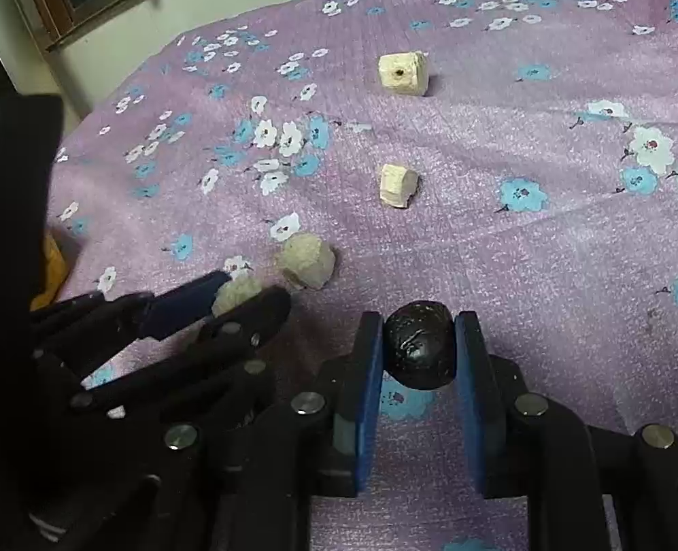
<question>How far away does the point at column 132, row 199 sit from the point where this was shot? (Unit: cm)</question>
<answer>29.4</answer>
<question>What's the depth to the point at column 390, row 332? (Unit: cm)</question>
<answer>11.5</answer>
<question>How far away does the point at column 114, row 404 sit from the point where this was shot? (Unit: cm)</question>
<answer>10.3</answer>
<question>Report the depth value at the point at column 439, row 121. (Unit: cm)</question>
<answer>22.2</answer>
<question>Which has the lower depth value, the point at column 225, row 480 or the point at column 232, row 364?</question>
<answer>point at column 225, row 480</answer>
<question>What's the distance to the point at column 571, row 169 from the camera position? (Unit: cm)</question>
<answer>17.6</answer>
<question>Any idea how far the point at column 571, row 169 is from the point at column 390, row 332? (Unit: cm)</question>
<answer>13.3</answer>
